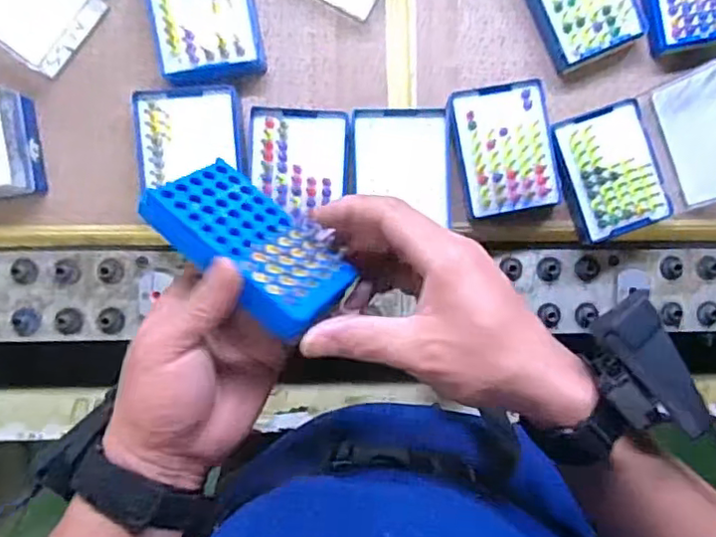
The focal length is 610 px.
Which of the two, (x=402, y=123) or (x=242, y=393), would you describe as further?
(x=402, y=123)

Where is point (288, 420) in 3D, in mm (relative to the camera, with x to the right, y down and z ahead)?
(-64, 149, 607)

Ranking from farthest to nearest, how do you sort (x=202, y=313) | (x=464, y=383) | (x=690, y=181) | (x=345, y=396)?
(x=345, y=396) > (x=690, y=181) > (x=202, y=313) > (x=464, y=383)

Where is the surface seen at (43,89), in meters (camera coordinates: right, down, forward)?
(-0.253, -0.147, 0.537)

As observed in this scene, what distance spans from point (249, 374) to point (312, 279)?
0.079m

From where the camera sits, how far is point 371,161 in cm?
50.1

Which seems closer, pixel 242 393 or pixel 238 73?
pixel 242 393

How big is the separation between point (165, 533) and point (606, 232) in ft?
1.263

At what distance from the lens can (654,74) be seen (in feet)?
1.657

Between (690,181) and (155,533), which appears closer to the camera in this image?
(155,533)

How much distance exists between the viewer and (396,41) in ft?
1.710

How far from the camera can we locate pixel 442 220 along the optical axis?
0.494 metres

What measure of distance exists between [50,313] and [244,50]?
279mm

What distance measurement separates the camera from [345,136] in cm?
49.9

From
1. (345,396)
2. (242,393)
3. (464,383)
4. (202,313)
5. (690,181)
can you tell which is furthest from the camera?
(345,396)

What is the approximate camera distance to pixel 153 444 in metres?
0.340

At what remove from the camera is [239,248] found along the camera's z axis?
13.43 inches

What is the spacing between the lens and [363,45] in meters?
0.524

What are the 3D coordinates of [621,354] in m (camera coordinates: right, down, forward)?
(0.134, 0.044, 0.292)

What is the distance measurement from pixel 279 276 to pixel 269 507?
12.8 centimetres

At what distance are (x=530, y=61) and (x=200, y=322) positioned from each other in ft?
1.184

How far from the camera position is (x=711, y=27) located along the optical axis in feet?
1.582

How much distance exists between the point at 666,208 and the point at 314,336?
13.47 inches
